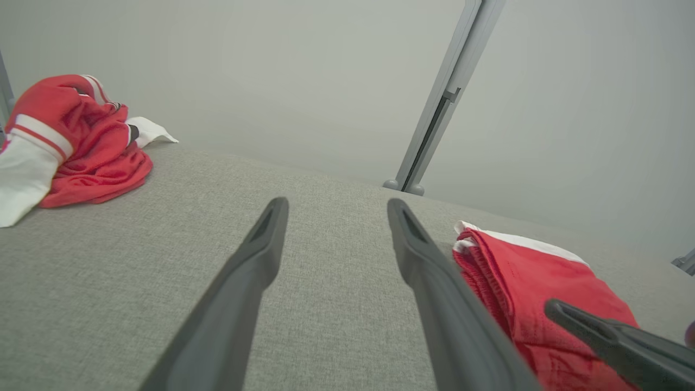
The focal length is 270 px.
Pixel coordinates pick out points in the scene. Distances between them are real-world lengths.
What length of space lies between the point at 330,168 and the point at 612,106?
699 mm

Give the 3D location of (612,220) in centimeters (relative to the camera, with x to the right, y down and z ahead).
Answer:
(79.9, 9.6, 76.1)

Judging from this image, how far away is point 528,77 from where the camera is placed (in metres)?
0.582

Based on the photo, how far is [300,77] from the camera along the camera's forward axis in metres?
0.588

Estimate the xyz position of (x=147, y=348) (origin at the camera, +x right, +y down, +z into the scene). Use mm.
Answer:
(-118, 95, 151)

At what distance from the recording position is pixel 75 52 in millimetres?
558

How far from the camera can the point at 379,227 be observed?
1.004 feet

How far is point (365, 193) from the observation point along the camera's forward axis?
374 mm

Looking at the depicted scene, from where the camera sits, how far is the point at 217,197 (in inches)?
11.17

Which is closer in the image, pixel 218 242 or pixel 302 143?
pixel 218 242

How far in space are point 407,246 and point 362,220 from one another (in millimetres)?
230

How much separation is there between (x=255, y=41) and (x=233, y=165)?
0.343 meters

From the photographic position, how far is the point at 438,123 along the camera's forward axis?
649mm

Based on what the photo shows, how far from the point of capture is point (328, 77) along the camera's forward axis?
1.927 feet

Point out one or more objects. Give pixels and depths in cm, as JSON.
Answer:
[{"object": "garment", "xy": [532, 271], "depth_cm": 21.9}]

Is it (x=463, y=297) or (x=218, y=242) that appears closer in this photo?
(x=463, y=297)

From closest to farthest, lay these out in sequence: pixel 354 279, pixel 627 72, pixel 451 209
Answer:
1. pixel 354 279
2. pixel 451 209
3. pixel 627 72

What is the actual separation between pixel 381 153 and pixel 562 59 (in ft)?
1.460
